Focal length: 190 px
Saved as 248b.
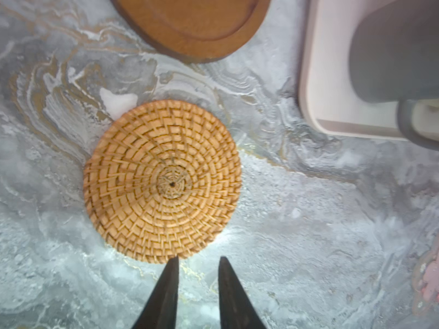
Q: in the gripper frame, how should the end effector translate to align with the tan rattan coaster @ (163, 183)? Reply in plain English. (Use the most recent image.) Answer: You'd go 23 mm left and 18 mm up.
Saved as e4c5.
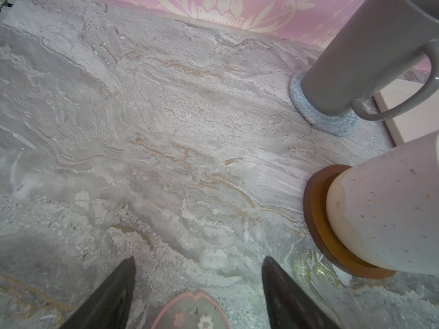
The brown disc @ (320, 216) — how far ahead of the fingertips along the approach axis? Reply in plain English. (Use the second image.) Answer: Looks like 79 mm.
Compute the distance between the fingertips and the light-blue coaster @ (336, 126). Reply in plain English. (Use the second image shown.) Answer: Looks like 259 mm.
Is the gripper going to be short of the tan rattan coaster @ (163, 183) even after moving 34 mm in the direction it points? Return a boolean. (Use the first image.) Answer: True
